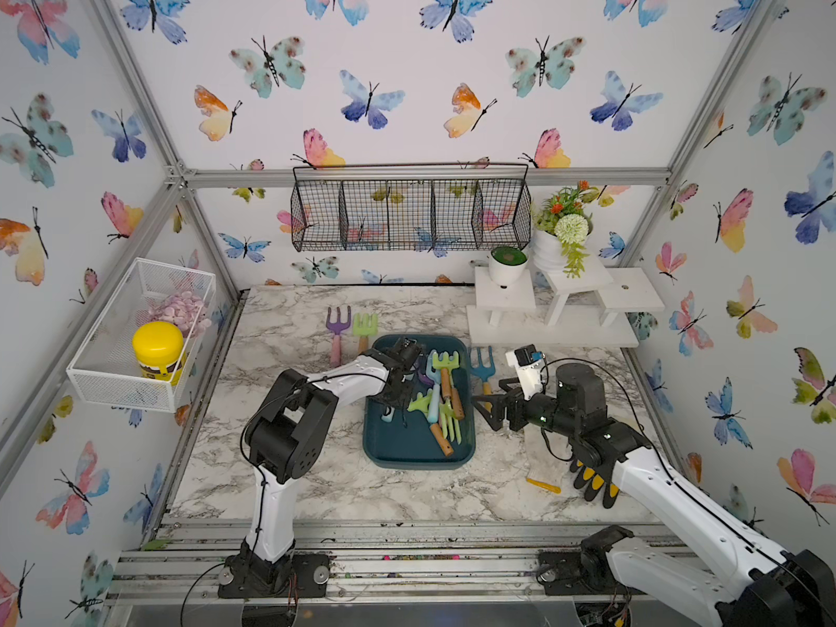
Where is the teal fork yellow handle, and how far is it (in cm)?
(487, 372), 105.5 cm
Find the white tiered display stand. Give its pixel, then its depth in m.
(588, 308), 1.195 m
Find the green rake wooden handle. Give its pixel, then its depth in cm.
(443, 361), 104.6 cm
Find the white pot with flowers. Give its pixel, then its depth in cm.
(562, 234), 83.2 cm
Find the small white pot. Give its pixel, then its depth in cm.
(506, 265), 95.7 cm
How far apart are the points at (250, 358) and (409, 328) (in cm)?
45.3
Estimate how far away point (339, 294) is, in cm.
123.8
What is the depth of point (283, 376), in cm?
56.1
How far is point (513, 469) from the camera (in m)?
0.89
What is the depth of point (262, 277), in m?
1.25
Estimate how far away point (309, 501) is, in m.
0.85
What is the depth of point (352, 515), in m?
0.83
